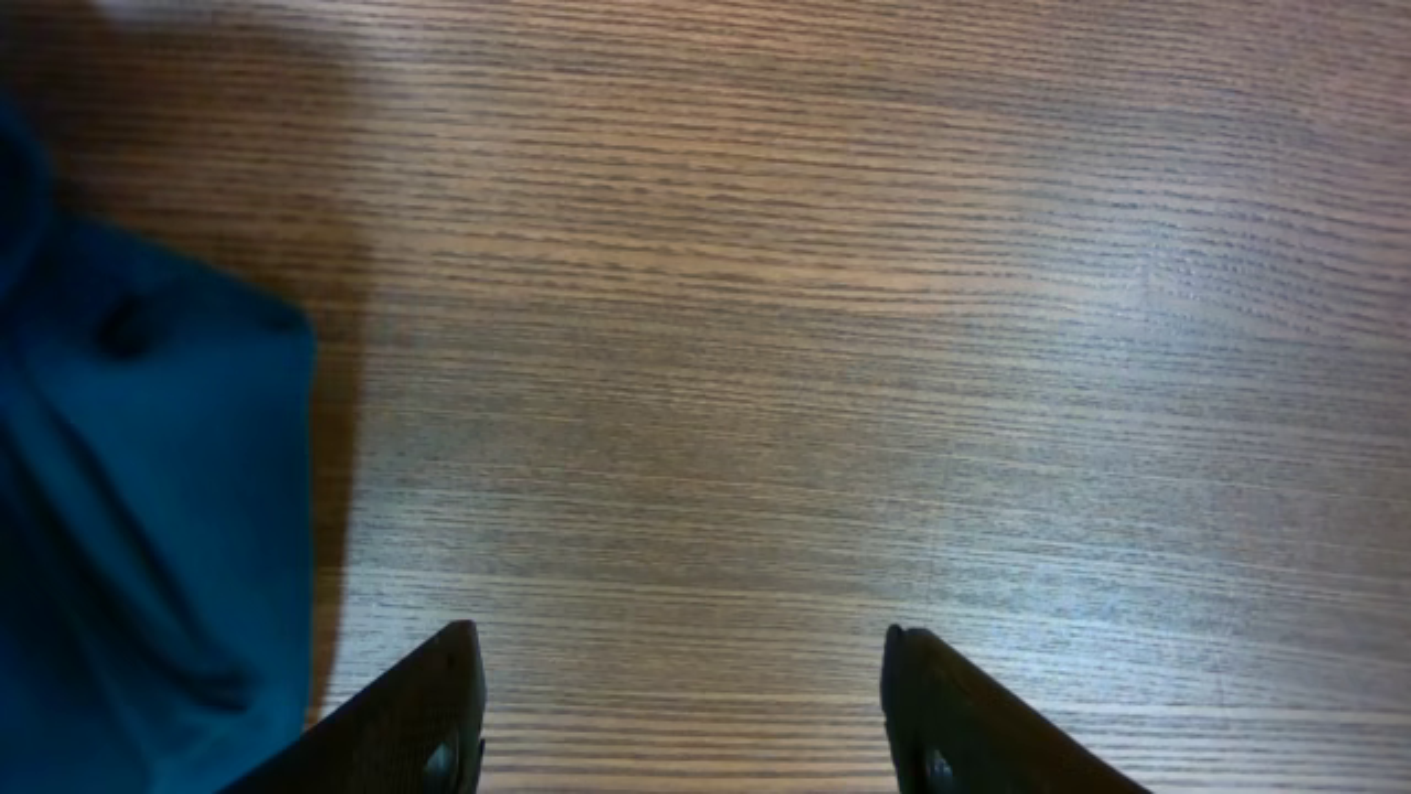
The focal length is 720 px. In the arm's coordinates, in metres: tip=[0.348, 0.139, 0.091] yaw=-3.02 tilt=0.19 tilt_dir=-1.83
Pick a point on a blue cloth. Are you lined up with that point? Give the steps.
Blue cloth: pixel (155, 353)
Spot straight below the gripper: (672, 431)
Error right in the picture ≈ -0.122 m
Error up in the picture ≈ 0.025 m
Picture right, in the arm's axes = (cos(yaw), sin(yaw)) = (cos(-3.02), sin(-3.02)) = (-0.993, -0.121)
Picture up, in the arm's axes = (-sin(yaw), cos(yaw)) = (0.121, -0.993)
Move = error right * picture right + error up * picture up = -0.122 * (-0.993, -0.121) + 0.025 * (0.121, -0.993) = (0.124, -0.010) m
New position = tip + move = (0.348, 0.139) + (0.124, -0.010) = (0.472, 0.129) m
Distance to move = sqrt(0.124^2 + (-0.010)^2) = 0.124 m
Lined up (within 0.02 m)? 0.124 >= 0.02, so no
